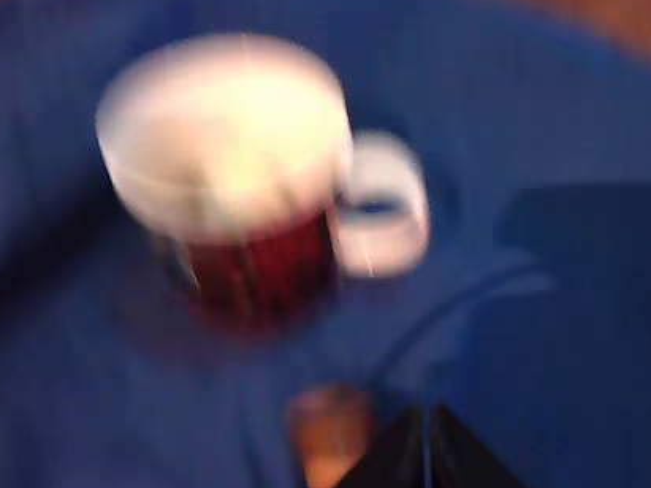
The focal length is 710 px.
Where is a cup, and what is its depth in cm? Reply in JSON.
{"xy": [235, 157], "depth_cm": 27.5}
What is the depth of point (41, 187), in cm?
26.1
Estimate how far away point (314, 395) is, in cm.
25.9
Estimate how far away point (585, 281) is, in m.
0.288
